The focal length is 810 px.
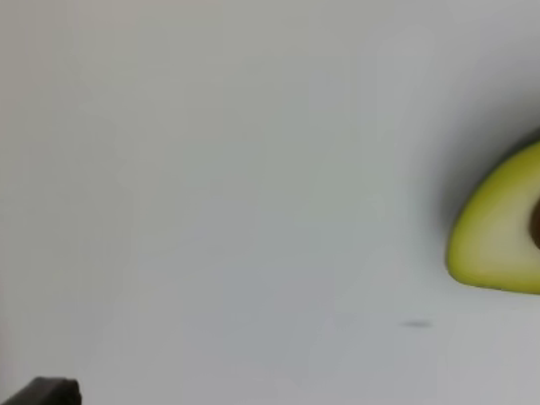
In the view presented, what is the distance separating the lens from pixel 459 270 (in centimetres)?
29.4

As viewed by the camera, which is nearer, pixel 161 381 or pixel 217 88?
pixel 217 88

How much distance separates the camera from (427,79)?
0.985ft

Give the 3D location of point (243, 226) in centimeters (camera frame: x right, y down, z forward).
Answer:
(-1.1, 1.0, 33.4)

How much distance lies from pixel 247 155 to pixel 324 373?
0.331 ft

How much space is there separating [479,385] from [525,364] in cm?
2.1

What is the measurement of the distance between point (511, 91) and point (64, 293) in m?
0.205

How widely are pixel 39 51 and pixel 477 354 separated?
8.45 inches

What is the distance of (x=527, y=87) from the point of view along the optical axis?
0.967 feet

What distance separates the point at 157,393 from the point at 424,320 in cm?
12.5

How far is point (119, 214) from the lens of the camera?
1.125 feet

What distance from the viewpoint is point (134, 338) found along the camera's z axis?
36.1cm

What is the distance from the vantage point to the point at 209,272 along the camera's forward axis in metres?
0.344

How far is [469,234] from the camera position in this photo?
0.286 metres

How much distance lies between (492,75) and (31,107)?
0.182 meters

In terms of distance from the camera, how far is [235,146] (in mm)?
323

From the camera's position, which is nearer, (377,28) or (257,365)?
(377,28)

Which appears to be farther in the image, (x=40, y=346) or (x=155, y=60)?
(x=40, y=346)

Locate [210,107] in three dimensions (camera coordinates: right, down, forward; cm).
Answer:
(-2.3, -3.7, 32.0)

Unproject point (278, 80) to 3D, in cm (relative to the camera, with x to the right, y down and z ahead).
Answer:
(0.3, -4.7, 31.1)

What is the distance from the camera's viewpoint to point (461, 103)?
30.1cm
